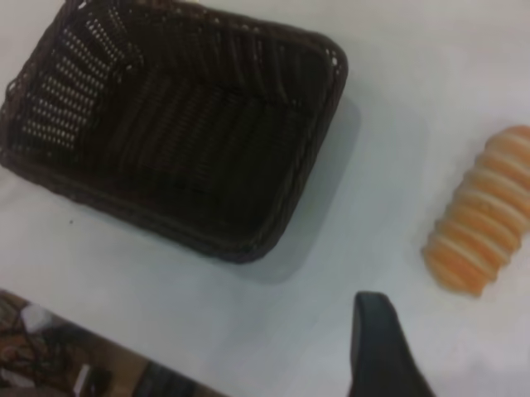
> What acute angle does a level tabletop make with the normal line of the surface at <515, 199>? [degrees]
around 73°
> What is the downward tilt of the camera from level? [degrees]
around 65°
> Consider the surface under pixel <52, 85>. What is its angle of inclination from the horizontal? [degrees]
around 82°
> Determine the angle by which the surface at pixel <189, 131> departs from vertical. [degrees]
around 90°
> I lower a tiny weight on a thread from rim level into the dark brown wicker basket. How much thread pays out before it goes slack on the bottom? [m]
around 0.097 m
